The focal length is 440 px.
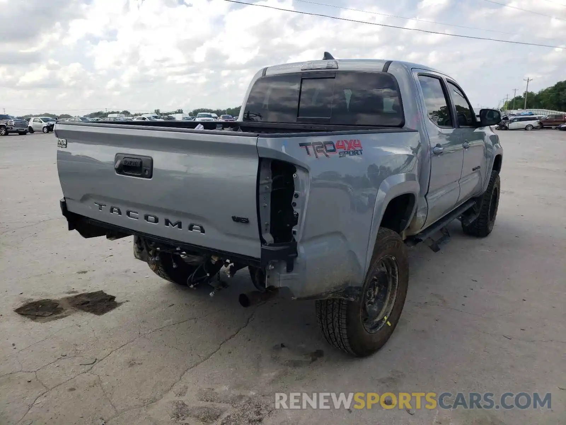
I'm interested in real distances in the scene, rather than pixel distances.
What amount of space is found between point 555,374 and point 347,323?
1.46 meters

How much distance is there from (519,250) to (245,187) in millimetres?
4643

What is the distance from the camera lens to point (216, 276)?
15.3 ft

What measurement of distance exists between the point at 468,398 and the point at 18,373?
2.97m

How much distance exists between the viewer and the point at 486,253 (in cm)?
560

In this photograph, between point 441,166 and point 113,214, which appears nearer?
point 113,214

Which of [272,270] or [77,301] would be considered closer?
[272,270]

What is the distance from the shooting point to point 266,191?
240 cm

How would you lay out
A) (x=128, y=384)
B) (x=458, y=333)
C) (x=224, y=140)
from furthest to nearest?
(x=458, y=333) > (x=128, y=384) > (x=224, y=140)

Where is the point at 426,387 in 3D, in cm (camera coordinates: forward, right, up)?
(288, 94, -114)

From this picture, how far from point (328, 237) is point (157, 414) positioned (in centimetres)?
145

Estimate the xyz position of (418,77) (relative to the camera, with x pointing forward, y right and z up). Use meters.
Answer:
(4.00, 1.23, 1.22)

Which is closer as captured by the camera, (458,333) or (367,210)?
(367,210)

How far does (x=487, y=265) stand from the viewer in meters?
5.14

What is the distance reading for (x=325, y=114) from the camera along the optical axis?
4.12 m

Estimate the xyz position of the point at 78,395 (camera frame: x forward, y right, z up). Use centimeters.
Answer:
(278, -129, -115)

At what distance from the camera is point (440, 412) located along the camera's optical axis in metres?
2.66

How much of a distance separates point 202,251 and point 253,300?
44 centimetres

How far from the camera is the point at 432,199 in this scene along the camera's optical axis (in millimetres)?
4070

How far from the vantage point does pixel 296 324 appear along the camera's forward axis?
12.1 ft

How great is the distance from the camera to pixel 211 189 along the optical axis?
255 cm

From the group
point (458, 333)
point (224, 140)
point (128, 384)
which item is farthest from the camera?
point (458, 333)

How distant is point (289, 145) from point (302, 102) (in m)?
2.10
